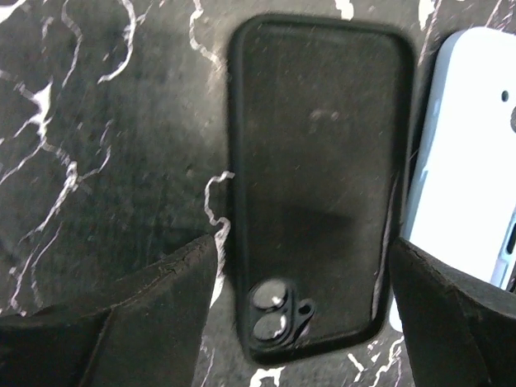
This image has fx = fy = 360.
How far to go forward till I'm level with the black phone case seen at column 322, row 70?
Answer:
5.1 cm
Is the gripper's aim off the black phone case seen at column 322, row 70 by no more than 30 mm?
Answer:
no
